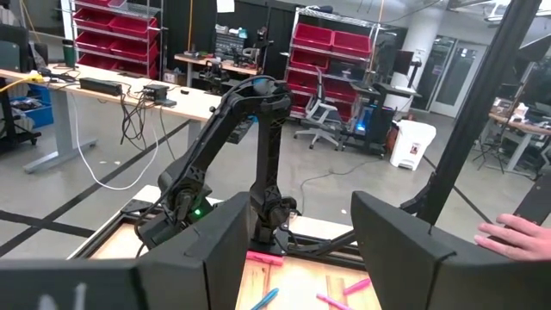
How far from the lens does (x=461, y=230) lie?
2659 millimetres

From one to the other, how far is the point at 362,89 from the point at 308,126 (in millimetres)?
970

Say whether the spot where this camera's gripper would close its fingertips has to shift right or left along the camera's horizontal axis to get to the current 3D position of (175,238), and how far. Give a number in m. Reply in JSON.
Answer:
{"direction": "left", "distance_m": 0.035}

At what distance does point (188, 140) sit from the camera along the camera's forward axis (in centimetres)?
229.0

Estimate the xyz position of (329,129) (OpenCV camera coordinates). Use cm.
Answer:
(75.0, -40.8, 407.2)

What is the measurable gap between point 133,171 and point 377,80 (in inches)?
134.67

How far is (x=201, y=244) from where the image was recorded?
0.064m

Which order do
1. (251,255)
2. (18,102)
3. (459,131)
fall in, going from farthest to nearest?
(18,102), (251,255), (459,131)

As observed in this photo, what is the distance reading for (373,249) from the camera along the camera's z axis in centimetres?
8.8

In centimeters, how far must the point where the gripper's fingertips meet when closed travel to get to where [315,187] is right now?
283.0

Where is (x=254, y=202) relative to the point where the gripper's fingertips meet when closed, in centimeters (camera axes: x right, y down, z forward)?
(-6.5, 8.7, 54.9)

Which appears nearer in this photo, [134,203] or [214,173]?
[134,203]

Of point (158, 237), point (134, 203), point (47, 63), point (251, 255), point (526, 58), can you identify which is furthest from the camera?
point (526, 58)

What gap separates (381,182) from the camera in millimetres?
3313

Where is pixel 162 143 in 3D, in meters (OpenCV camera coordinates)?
(-1.307, -0.161, 3.147)

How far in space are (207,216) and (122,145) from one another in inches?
129.41

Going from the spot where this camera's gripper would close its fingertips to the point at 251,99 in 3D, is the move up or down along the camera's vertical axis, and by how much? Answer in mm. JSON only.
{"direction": "up", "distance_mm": 126}

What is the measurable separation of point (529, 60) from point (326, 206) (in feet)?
13.453

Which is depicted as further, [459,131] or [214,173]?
[214,173]

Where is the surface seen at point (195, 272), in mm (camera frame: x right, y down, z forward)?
(-16, 22, 54)

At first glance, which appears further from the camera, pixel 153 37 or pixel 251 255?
pixel 153 37

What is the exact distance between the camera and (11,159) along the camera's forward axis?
2.326 m

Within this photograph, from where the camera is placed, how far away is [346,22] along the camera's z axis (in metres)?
4.238

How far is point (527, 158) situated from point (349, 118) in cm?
312.5

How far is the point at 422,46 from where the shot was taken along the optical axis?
4.329 m

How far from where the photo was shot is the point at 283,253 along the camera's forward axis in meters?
0.690

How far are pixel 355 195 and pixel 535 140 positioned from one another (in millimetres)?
6072
